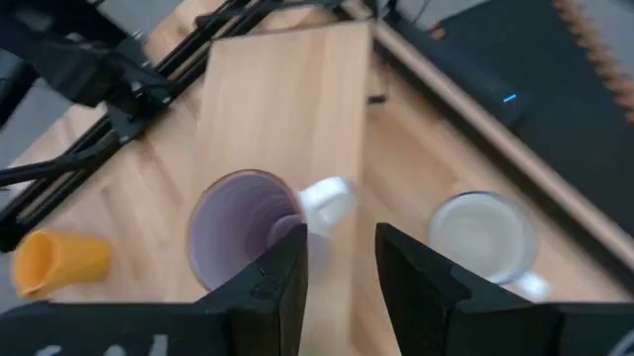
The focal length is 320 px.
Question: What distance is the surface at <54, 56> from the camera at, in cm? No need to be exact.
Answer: Roughly 44 centimetres.

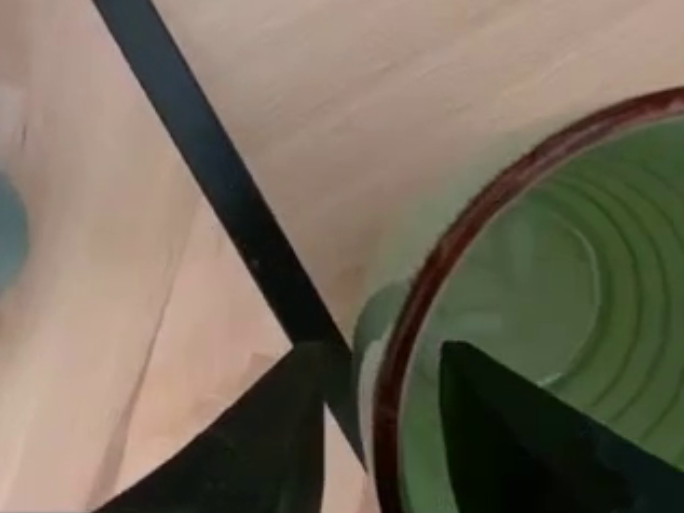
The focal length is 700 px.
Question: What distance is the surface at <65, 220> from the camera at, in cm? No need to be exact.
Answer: Roughly 33 centimetres.

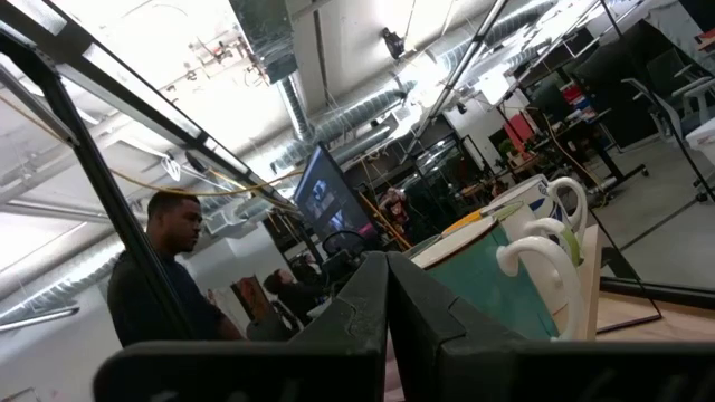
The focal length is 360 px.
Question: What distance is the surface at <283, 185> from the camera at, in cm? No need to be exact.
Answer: Roughly 461 centimetres.

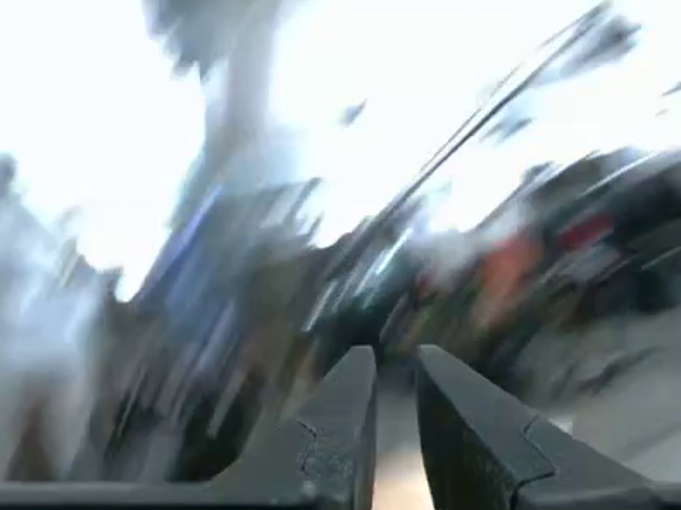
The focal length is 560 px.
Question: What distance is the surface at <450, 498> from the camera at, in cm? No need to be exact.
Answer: Roughly 8 centimetres.

